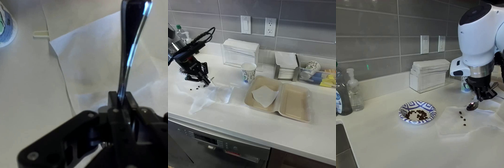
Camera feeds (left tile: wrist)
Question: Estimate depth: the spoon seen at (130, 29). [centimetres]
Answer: around 12.5 cm

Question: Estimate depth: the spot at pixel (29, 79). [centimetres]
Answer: around 26.9 cm

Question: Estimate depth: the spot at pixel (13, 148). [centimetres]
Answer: around 25.3 cm

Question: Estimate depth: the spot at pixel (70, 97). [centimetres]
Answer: around 24.6 cm

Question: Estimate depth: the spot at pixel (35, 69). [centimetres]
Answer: around 27.0 cm

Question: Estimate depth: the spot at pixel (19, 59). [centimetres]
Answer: around 28.0 cm

